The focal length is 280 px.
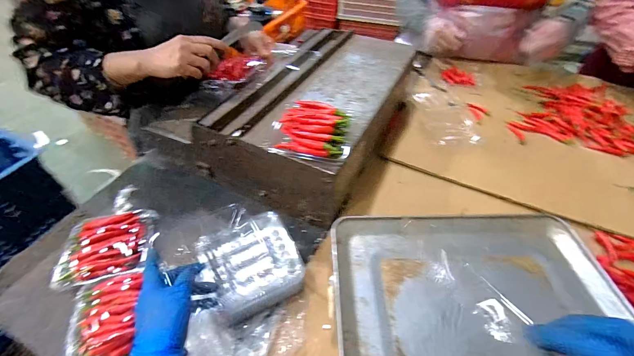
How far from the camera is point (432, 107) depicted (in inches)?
29.87

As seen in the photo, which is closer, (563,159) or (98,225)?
(98,225)

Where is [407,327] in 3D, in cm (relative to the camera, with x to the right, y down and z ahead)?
(10.1, 16.8, 31.6)

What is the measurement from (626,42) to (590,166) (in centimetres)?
38.7

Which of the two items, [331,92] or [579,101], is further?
[579,101]

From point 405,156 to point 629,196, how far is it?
411 mm

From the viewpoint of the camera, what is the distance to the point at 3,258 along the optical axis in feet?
1.77

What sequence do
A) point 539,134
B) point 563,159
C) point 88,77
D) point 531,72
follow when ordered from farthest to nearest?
point 531,72
point 539,134
point 563,159
point 88,77

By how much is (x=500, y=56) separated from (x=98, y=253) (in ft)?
3.76

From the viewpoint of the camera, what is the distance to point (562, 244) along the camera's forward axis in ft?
1.23

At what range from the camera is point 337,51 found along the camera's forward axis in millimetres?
667

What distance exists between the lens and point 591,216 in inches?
21.00

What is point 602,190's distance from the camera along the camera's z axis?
54.4 centimetres

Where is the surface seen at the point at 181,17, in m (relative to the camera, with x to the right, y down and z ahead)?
(-0.289, -0.344, 0.602)

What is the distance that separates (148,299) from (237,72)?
0.52 meters

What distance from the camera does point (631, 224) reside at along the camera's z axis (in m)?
0.51

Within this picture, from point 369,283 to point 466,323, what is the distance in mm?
112

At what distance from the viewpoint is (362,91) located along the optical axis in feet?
1.84

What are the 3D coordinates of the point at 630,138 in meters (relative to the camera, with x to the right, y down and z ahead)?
(0.700, -0.089, 0.627)

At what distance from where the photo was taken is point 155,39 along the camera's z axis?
0.59m

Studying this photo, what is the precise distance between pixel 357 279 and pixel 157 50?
519 mm

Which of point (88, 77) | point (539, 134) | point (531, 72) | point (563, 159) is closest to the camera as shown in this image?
point (88, 77)

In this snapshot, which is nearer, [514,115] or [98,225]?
[98,225]
